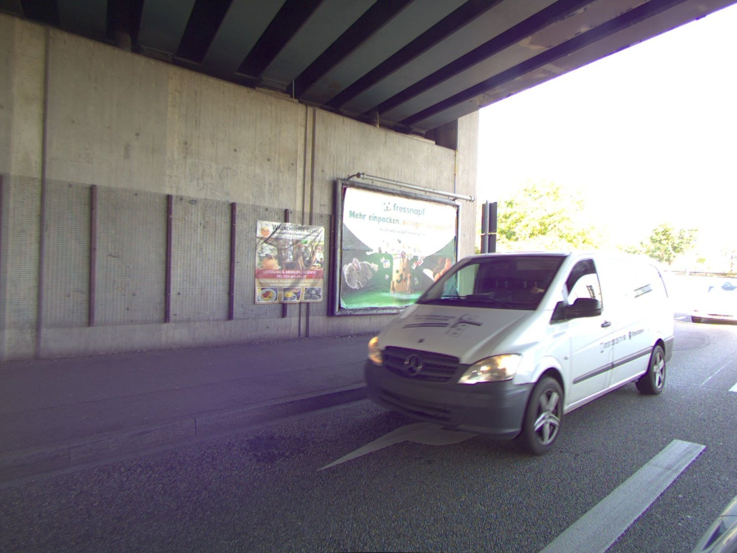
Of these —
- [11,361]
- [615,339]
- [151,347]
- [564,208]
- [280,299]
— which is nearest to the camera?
[615,339]

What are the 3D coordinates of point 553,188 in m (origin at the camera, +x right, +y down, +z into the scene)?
(24.80, -11.30, 60.23)

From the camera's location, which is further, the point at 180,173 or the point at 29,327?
the point at 180,173

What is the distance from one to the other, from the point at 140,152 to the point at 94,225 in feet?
4.22

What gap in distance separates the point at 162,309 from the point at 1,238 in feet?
7.34

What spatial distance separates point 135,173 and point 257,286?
2.66m

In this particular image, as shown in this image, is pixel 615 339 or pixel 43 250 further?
pixel 43 250

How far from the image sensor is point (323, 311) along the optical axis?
30.8 ft

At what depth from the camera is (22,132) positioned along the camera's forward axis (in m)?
6.33

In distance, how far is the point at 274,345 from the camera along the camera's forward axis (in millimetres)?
8173

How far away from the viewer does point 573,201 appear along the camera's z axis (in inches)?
2538

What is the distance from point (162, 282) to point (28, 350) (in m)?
1.92

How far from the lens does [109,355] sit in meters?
6.81

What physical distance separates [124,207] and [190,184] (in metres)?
1.07

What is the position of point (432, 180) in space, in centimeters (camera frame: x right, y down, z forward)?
(160, -229, 1130)

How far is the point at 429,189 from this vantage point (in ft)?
34.2

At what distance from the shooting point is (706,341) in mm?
11025

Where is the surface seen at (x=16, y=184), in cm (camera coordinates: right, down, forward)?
(-475, -120, 631)

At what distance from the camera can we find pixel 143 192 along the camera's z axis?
7236 millimetres

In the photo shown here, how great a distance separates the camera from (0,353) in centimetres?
621

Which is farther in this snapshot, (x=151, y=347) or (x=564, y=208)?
(x=564, y=208)

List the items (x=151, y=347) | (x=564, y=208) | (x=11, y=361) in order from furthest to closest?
(x=564, y=208), (x=151, y=347), (x=11, y=361)

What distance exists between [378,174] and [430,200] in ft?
5.14
